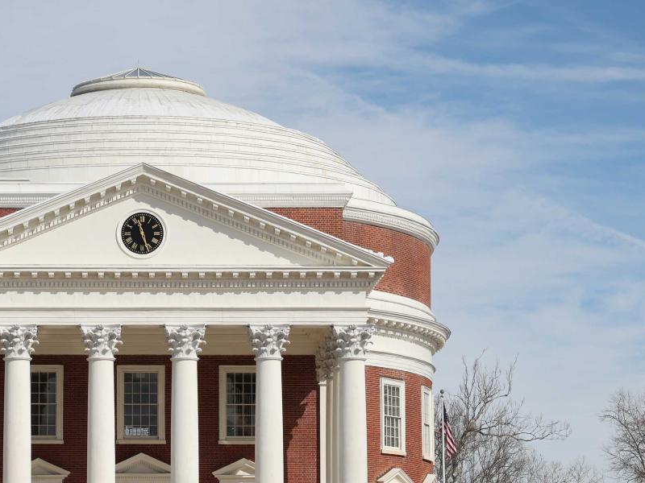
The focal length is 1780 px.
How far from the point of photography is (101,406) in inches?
2408

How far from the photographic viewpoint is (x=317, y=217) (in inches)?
2667

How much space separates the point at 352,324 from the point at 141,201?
8570mm

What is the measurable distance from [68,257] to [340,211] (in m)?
11.3

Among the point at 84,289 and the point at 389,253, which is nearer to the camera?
the point at 84,289

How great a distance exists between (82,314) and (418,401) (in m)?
18.0

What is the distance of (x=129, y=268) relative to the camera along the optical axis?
61.8m

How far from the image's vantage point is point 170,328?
204 ft

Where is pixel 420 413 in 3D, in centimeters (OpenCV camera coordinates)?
(409, 718, 7441)

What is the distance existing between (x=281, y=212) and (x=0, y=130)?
16943 millimetres

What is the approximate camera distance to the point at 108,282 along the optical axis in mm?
62142

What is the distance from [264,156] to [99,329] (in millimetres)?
18018

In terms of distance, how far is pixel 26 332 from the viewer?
61660mm

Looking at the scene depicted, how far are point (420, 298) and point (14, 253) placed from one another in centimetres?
2082

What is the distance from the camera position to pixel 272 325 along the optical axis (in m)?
62.1

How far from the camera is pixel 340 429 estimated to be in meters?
61.6

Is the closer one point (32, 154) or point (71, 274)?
point (71, 274)

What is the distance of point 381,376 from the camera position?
237ft

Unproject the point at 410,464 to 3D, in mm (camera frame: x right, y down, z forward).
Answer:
(3605, 9103, 72854)

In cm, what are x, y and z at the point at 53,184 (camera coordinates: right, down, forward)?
(-1053, -223, 6994)
